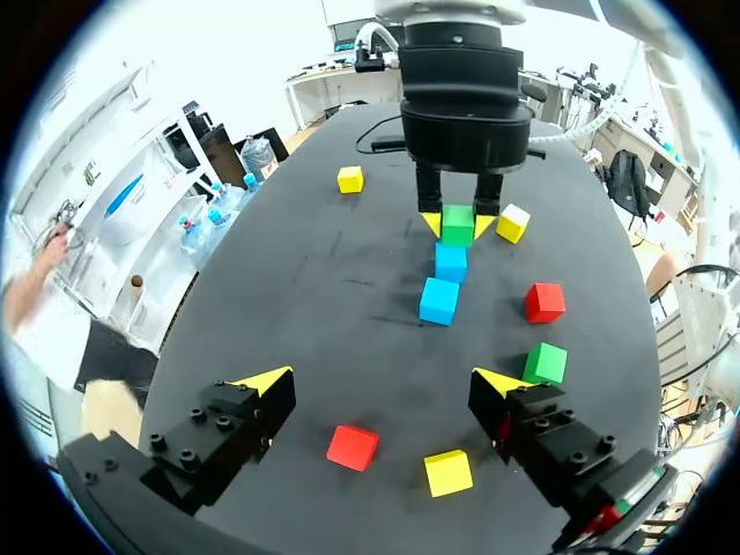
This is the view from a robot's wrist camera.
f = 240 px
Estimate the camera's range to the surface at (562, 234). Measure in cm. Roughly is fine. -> ~26 cm.
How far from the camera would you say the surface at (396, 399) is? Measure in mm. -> ~191 mm.
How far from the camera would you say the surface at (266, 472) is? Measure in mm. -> ~158 mm.
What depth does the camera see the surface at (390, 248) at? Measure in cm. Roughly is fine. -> ~28 cm.
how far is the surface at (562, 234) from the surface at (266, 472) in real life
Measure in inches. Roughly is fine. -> ~18 in.
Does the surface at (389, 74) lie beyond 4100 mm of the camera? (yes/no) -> No.
